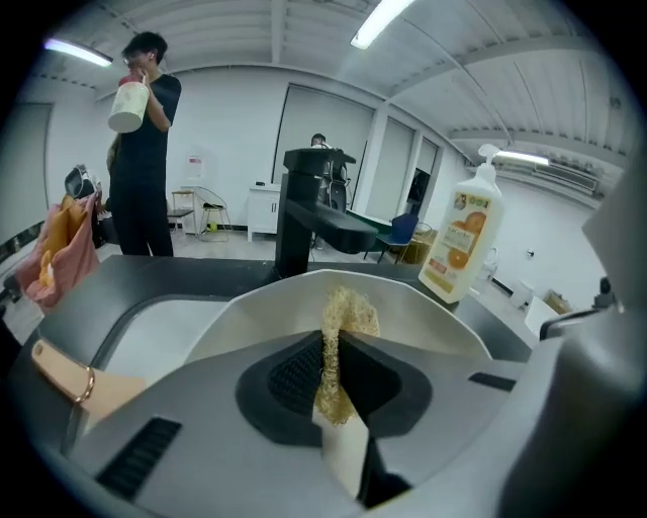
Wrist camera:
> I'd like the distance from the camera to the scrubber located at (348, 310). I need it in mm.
The scrubber located at (348, 310) sits about 118 millimetres away.
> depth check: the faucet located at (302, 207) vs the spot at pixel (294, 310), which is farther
The spot at pixel (294, 310) is further away.
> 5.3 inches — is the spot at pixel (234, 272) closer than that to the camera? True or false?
false
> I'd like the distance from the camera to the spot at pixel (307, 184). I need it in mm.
It's 176 millimetres away.
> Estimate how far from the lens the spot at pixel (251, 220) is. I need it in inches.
Depth: 82.9 inches.
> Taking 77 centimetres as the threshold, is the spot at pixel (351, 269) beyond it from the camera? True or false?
false
